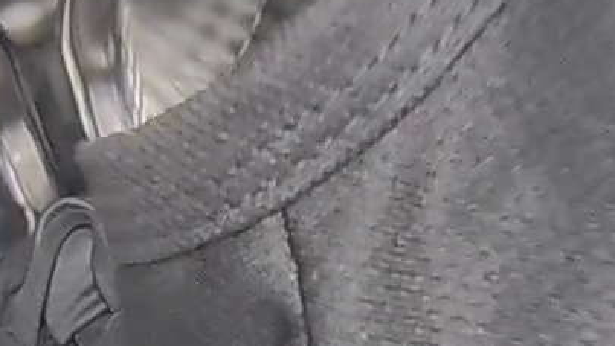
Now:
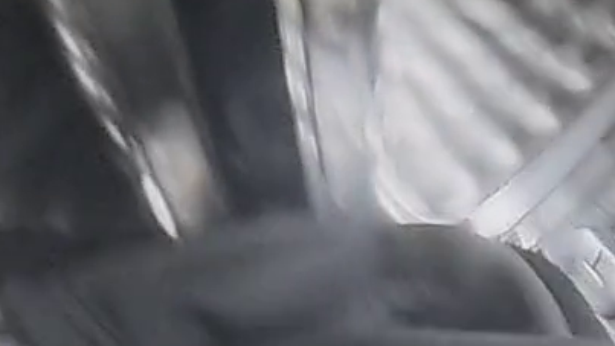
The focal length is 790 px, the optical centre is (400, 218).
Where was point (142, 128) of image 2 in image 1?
[2, 136]
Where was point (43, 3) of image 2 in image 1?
out of view
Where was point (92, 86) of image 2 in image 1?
out of view
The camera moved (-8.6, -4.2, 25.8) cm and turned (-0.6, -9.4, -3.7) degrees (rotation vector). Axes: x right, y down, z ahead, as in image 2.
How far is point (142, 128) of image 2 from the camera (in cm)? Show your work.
Same point in image 1: (2, 136)
Lens distortion: too large to triangulate
Depth ≈ 24.4 cm
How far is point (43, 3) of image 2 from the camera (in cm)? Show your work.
Same point in image 1: out of view, so can't triangulate
Depth ≈ 21.6 cm
